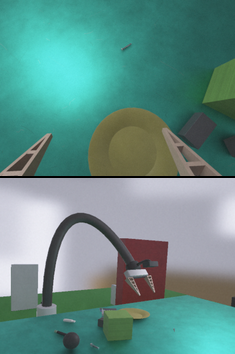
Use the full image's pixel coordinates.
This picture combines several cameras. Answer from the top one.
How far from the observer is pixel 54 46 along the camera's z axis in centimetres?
26.2

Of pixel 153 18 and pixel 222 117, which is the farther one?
pixel 153 18

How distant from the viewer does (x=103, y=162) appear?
0.654 feet

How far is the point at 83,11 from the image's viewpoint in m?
0.286

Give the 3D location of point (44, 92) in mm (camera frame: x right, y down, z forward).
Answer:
(-147, 9, 237)

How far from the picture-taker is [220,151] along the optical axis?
0.705ft

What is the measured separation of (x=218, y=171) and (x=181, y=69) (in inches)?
7.75

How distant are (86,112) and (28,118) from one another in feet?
0.359

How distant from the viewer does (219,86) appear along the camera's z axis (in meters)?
0.213

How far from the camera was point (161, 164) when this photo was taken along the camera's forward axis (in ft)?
0.658

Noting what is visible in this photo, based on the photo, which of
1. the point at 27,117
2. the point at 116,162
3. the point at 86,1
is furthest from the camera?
the point at 86,1

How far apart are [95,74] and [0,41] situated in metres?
0.229

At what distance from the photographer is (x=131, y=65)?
254 millimetres

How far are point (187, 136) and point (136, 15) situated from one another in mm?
284

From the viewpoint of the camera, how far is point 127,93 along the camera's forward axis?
9.40 inches

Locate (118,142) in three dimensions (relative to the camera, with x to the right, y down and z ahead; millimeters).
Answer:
(2, 99, 212)

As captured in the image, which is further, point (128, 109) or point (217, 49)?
point (217, 49)
